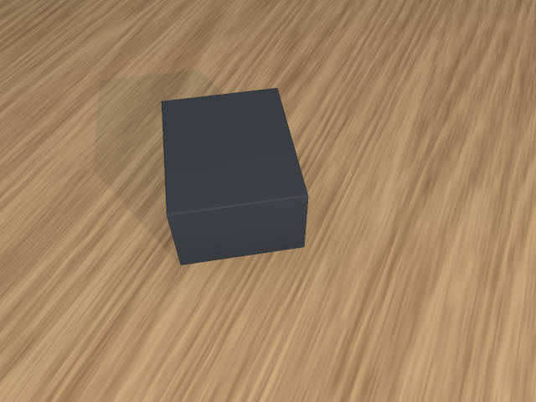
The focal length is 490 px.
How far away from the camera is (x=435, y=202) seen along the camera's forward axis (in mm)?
295

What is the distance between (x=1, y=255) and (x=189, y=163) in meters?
0.122

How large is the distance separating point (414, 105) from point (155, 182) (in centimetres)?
19.1

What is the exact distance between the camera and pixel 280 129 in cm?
27.0

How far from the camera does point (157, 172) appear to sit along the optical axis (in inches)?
12.35

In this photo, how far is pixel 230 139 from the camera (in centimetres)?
26.5

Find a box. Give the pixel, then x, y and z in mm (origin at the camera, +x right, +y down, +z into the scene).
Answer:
[232, 177], at (-18, -12, 248)

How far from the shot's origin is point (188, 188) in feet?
0.799

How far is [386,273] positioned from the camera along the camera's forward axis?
0.265 meters

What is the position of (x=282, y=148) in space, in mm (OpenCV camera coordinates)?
(8, -28, 261)

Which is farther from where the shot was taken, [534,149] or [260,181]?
[534,149]

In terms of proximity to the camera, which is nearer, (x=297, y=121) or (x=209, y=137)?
(x=209, y=137)

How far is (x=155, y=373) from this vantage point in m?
0.232

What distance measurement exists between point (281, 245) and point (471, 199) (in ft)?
0.397

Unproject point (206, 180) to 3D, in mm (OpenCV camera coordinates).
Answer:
(-31, -10, 247)

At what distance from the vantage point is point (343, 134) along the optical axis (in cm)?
33.4
